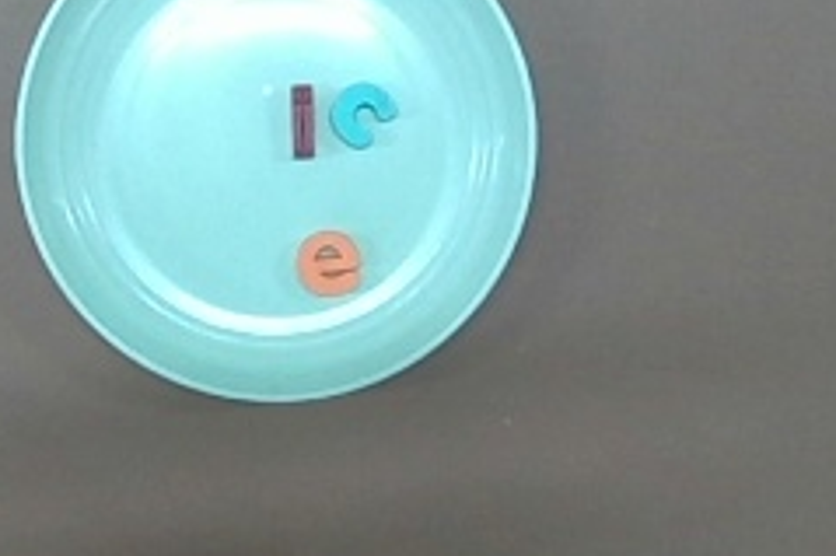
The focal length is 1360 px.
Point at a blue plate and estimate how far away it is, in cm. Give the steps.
Position in the image: (208, 243)
Opposite edges: (15, 141), (533, 141)
Size in pixels = 533 - 15 = 518 px
True size: about 19.6 cm
Distance = focal length * true size / size in pixels = 1360 * 19.6 / 518 = 51.5 cm
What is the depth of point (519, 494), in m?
0.555
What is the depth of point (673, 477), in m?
0.553
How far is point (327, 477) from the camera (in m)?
0.554
